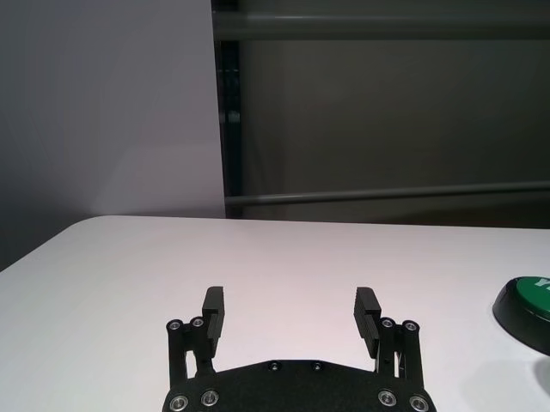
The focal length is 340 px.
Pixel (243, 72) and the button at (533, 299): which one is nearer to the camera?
The button at (533, 299).
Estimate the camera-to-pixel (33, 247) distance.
59.7cm.
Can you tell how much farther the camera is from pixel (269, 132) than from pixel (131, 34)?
44.8cm.
